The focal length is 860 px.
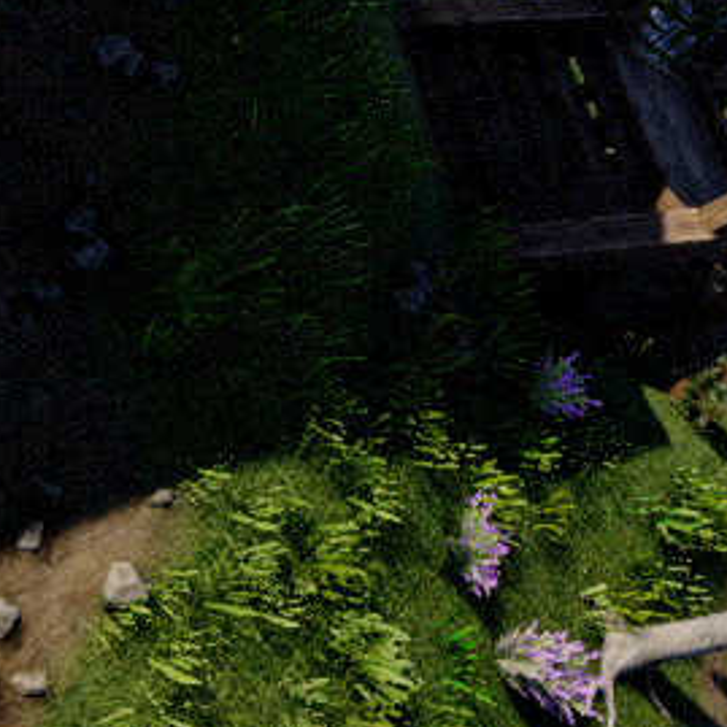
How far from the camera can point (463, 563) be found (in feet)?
24.3

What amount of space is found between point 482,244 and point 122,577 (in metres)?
5.19

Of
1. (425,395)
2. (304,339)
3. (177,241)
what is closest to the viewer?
(177,241)

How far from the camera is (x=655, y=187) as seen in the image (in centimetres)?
1030

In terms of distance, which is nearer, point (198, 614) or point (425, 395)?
point (198, 614)

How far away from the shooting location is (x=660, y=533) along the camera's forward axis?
979cm

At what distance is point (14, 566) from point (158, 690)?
1.22 m

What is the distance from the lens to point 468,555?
7.39m

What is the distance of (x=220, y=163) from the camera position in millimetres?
6056

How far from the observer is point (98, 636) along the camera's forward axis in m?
5.08

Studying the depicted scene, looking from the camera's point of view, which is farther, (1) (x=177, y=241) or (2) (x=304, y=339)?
(2) (x=304, y=339)

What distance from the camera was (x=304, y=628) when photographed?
613 centimetres

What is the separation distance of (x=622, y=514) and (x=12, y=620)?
659 cm

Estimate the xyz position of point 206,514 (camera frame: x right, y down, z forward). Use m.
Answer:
(-1.08, 1.01, 5.75)

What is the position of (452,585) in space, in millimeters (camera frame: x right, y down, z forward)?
(653, 1794, 7388)

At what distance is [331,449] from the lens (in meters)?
6.52

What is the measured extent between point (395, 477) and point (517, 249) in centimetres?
317

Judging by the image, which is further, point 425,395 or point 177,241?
point 425,395

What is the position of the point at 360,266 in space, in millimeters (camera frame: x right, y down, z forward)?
(-65, -728, 6503)

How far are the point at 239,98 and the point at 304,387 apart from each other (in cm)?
218

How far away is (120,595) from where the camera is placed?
205 inches

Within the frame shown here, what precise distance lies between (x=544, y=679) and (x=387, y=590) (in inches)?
80.0

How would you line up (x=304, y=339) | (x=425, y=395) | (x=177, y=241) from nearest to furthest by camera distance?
1. (x=177, y=241)
2. (x=304, y=339)
3. (x=425, y=395)
